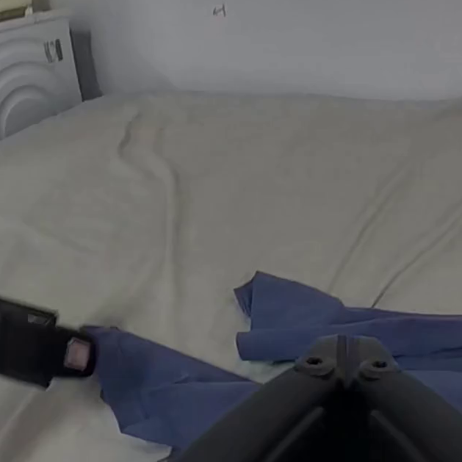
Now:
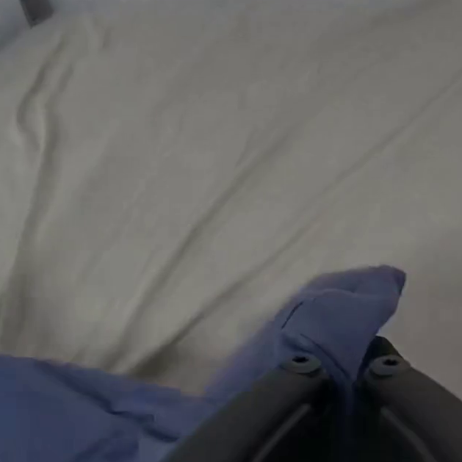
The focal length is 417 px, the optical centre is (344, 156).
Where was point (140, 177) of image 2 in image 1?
[287, 200]
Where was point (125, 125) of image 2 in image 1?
[251, 169]
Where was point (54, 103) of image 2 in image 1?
[157, 151]
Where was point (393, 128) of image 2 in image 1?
out of view
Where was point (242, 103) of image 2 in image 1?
[358, 158]
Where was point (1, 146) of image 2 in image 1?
[104, 177]
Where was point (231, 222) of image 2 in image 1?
[391, 225]
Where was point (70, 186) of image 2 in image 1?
[211, 206]
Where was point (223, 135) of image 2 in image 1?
[353, 176]
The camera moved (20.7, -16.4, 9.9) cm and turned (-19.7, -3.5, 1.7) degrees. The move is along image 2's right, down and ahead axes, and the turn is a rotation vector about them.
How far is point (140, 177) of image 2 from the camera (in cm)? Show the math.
Match in image 1: (287, 200)
Lens distortion: too large to triangulate
Depth ≈ 47.8 cm
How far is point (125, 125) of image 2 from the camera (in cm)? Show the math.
Match in image 1: (251, 169)
Lens distortion: too large to triangulate
Depth ≈ 56.5 cm
